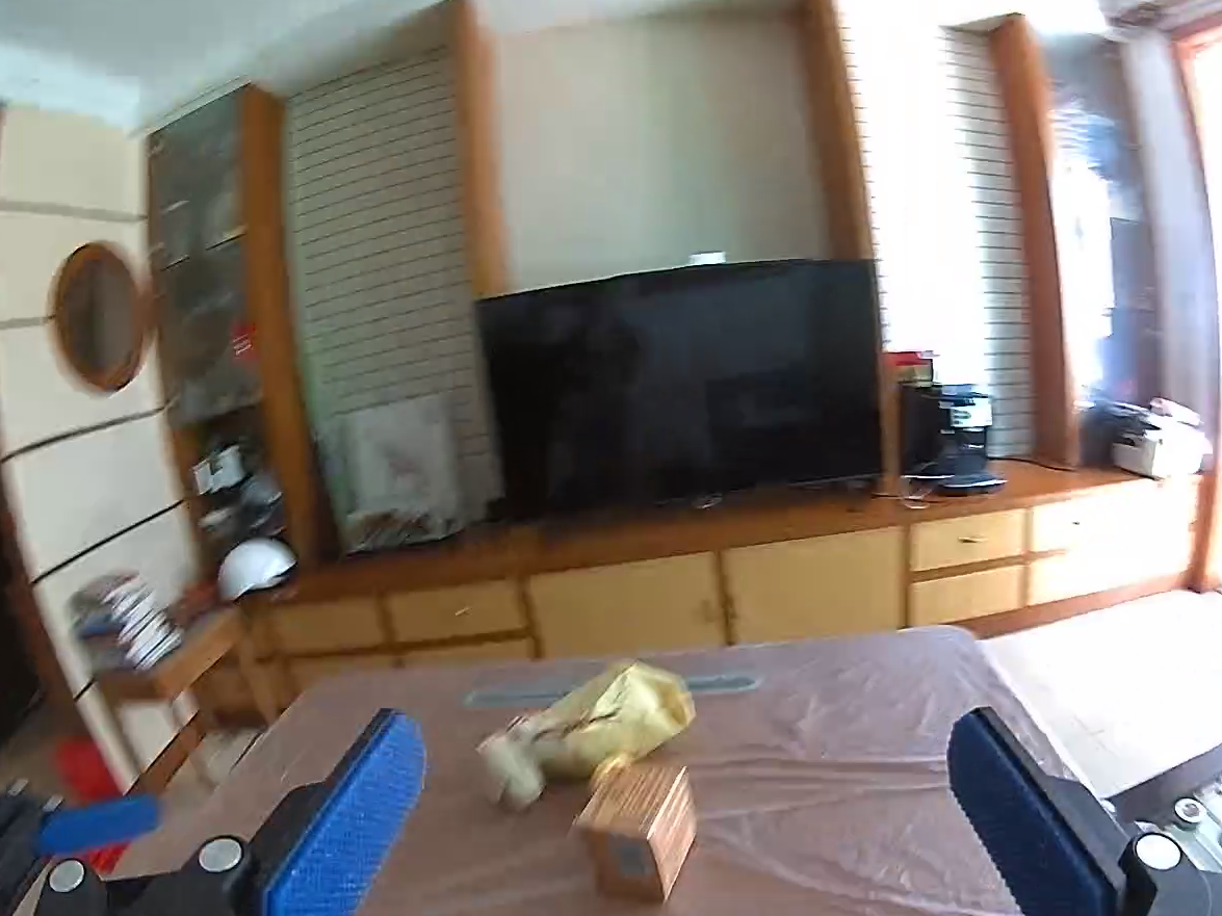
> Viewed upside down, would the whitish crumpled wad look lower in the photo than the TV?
No
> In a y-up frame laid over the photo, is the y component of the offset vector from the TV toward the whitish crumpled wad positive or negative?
Negative
